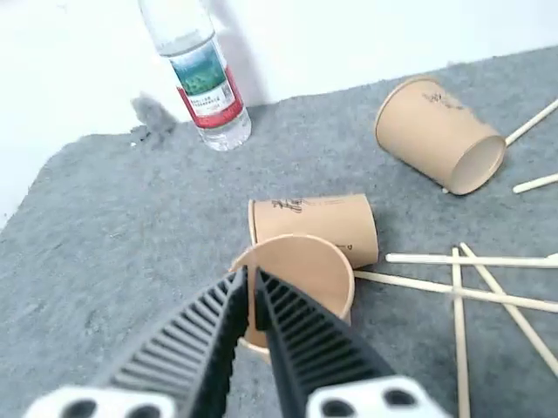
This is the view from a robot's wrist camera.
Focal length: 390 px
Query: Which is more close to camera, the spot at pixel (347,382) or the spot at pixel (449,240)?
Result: The spot at pixel (347,382)
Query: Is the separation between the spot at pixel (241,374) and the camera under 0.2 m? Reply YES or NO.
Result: NO
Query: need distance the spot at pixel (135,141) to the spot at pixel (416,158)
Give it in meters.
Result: Roughly 0.400 m
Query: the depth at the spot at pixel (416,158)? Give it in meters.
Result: Roughly 0.326 m
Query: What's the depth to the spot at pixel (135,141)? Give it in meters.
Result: Roughly 0.563 m
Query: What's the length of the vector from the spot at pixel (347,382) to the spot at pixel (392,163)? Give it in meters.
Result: Roughly 0.324 m
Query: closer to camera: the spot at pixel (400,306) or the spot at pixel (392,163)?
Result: The spot at pixel (400,306)
